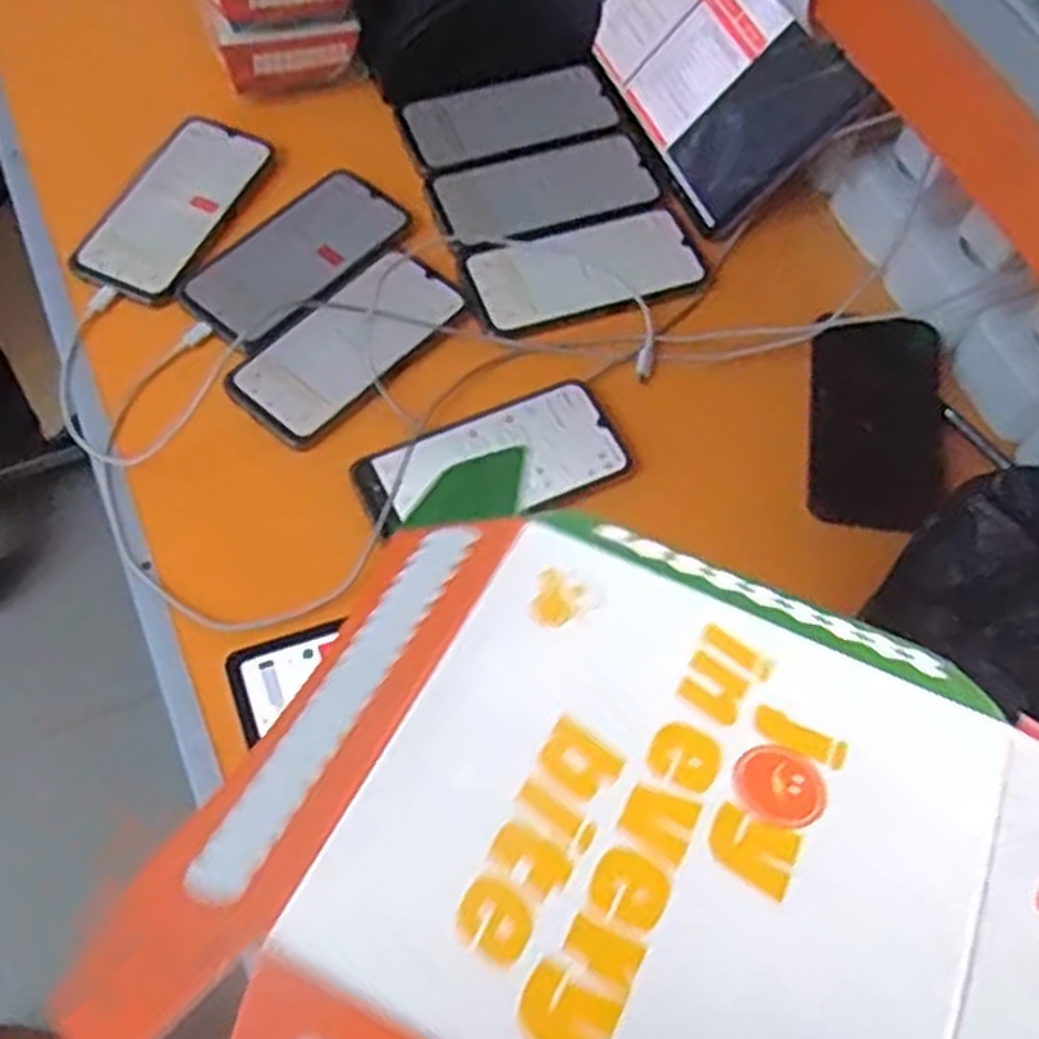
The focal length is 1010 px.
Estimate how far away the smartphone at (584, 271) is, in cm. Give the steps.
Edge pixels: (476, 300), (691, 246)
Actual size across the line of sight ≈ 15.8 cm
Size in the image = √((691 − 476)² + (300 − 246)²) = 222 px
Depth = focal length × actual size / size in the image = 1010 × 15.8 / 222 = 71.9 cm
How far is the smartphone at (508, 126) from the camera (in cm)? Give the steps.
Edge pixels: (408, 142), (608, 94)
Actual size across the line of sight ≈ 15.9 cm
Size in the image = √((608 − 408)² + (142 − 94)²) = 206 px
Depth = focal length × actual size / size in the image = 1010 × 15.9 / 206 = 78.0 cm
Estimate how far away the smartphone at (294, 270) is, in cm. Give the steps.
Edge pixels: (207, 323), (383, 193)
Actual size across the line of sight ≈ 15.5 cm
Size in the image = √((383 − 207)² + (323 − 193)²) = 219 px
Depth = focal length × actual size / size in the image = 1010 × 15.5 / 219 = 71.5 cm
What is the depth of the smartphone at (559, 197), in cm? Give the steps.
Edge pixels: (439, 218), (646, 166)
Actual size across the line of sight ≈ 15.8 cm
Size in the image = √((646 − 439)² + (218 − 166)²) = 213 px
Depth = focal length × actual size / size in the image = 1010 × 15.8 / 213 = 74.9 cm
